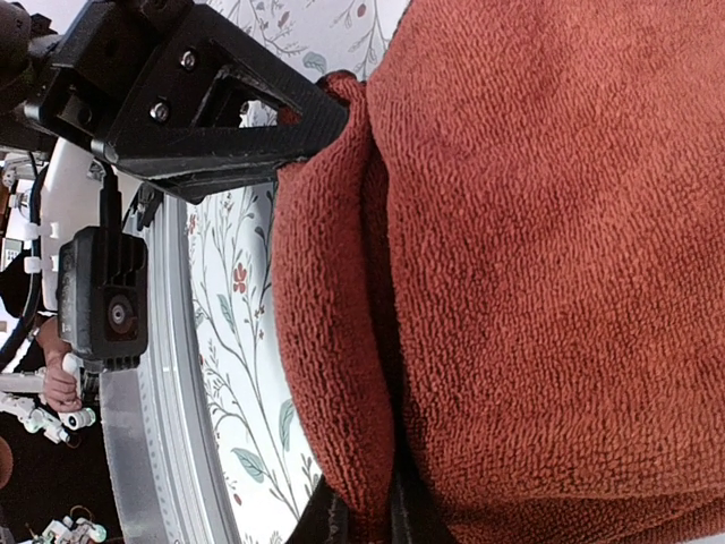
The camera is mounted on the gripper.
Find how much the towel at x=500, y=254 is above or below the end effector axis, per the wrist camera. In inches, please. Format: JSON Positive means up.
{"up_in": 2.1}
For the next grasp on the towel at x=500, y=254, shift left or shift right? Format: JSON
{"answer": "right"}
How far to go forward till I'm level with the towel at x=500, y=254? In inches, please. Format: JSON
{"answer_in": 0.6}
